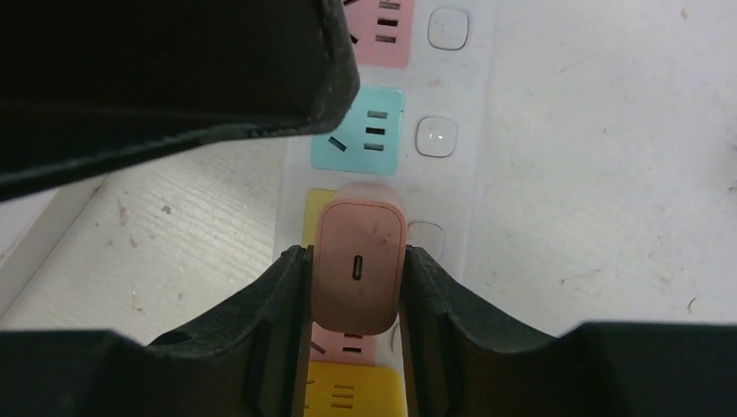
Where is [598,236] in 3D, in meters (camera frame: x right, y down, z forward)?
(0.110, 0.013, 0.208)

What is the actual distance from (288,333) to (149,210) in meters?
0.13

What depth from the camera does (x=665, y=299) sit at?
21.3 cm

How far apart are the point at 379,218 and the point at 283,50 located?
7.4cm

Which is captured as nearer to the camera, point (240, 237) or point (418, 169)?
point (418, 169)

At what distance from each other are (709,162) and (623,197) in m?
0.04

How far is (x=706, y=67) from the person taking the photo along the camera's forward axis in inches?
7.87

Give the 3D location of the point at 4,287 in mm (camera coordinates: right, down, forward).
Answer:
(-160, 35, 186)

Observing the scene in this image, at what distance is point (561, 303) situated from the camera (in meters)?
0.21

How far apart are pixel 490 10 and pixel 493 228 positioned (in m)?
0.10

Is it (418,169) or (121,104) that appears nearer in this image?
(121,104)

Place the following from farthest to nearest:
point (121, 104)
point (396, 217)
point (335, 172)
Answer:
point (335, 172) → point (396, 217) → point (121, 104)

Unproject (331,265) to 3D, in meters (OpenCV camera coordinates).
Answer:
(-0.011, 0.017, 0.130)

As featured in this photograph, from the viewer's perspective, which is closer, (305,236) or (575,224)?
(305,236)

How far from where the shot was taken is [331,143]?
0.17m

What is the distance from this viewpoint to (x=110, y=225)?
20.1cm

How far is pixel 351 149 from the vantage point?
0.554 feet

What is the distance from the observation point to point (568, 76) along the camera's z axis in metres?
0.20

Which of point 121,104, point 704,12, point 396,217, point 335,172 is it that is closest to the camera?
point 121,104

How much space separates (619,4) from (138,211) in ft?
0.79

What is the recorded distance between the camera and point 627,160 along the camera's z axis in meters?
0.20

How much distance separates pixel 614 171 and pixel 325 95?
0.592 ft

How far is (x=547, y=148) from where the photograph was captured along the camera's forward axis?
20.2 centimetres
